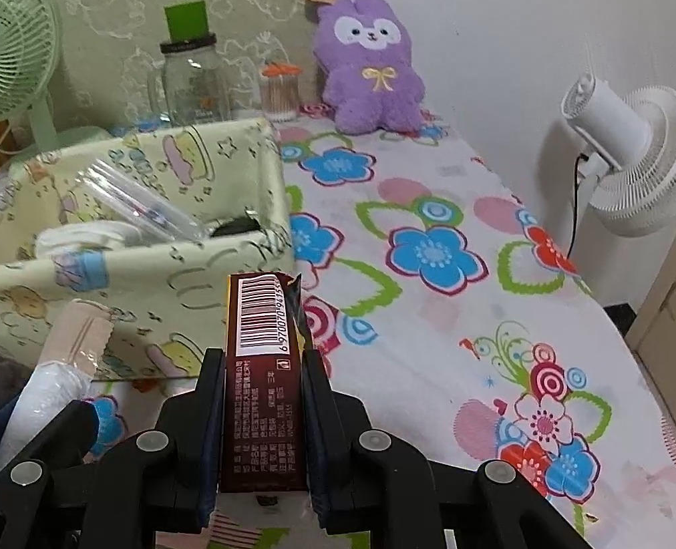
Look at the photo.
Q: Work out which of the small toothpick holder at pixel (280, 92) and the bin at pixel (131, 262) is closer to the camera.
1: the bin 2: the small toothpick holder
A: 1: the bin
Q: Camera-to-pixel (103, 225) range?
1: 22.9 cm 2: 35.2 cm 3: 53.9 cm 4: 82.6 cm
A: 1: 22.9 cm
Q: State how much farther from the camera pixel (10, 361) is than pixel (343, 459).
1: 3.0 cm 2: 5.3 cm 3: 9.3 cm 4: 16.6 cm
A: 3: 9.3 cm
